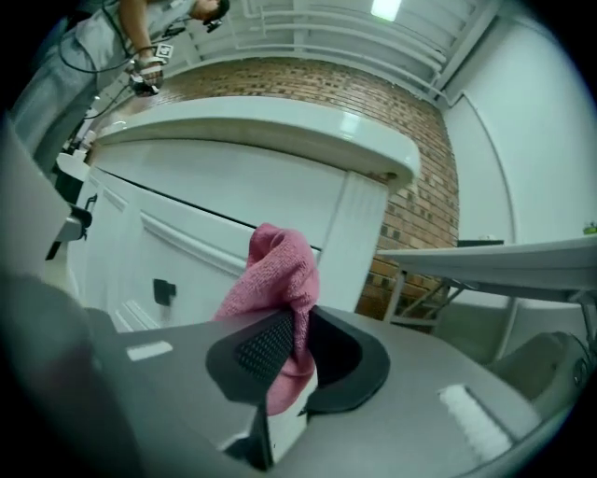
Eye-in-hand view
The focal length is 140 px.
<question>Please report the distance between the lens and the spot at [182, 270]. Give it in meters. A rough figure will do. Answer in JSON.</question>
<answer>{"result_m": 0.13}</answer>
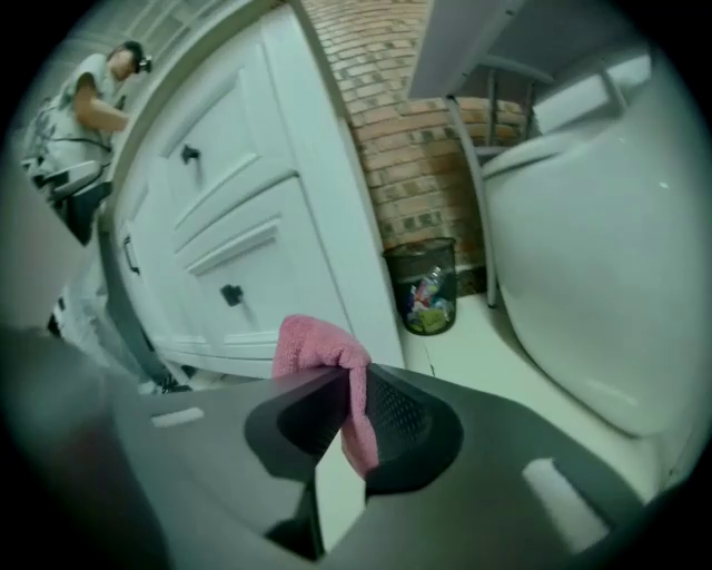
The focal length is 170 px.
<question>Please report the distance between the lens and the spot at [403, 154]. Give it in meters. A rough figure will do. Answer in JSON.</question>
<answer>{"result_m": 0.50}</answer>
